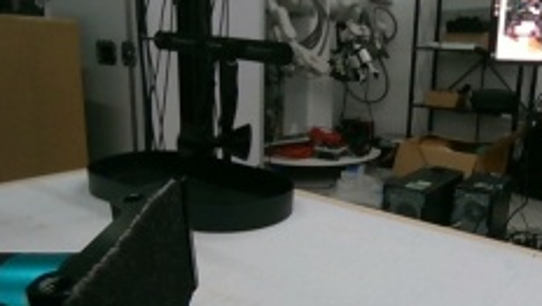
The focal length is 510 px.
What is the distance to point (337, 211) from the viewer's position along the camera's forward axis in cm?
59.1

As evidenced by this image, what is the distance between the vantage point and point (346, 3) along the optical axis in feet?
10.693

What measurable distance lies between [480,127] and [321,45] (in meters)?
1.147

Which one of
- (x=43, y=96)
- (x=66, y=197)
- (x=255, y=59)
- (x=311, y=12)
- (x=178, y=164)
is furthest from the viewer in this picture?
(x=311, y=12)

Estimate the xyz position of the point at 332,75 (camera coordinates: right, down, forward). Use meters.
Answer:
(0.389, -0.473, 3.143)

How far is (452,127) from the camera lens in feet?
10.886

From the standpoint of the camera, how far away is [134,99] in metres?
2.253

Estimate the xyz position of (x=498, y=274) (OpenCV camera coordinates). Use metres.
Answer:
(0.202, 0.108, 0.423)

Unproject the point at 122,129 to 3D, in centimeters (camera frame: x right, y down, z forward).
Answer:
(-64.3, -9.8, 235.6)

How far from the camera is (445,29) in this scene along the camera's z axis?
3198 mm

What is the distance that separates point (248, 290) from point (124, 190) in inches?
9.98

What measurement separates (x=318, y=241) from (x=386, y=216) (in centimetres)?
11.2

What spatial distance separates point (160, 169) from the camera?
2.472ft

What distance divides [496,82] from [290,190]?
9.627 feet

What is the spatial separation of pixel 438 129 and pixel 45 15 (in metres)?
2.382

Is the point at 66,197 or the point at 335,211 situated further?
the point at 66,197

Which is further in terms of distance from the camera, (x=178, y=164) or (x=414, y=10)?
(x=414, y=10)

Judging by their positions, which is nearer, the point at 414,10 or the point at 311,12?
the point at 311,12

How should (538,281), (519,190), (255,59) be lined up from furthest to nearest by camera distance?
(519,190)
(255,59)
(538,281)

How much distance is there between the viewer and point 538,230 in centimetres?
223.0

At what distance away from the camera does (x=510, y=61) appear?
1.652 m

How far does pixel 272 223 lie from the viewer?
1.793ft

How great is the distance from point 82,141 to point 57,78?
0.253m
